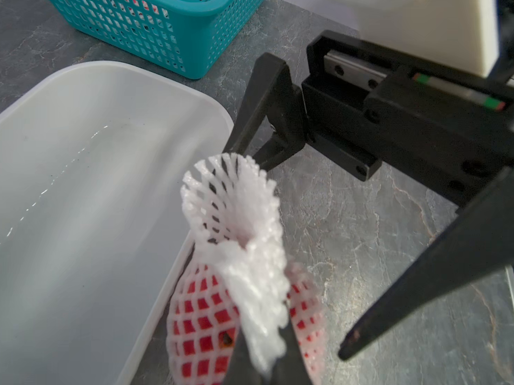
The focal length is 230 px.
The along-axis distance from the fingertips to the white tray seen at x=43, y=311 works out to 5.0 centimetres.
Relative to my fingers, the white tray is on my left.
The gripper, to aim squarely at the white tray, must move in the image down.
